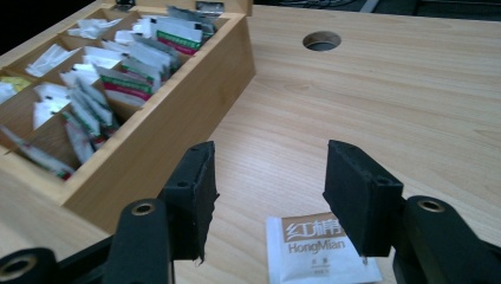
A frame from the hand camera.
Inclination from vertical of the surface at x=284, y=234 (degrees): 76
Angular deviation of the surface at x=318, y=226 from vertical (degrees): 74
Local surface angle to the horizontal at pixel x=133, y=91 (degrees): 72
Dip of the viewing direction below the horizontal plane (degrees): 50
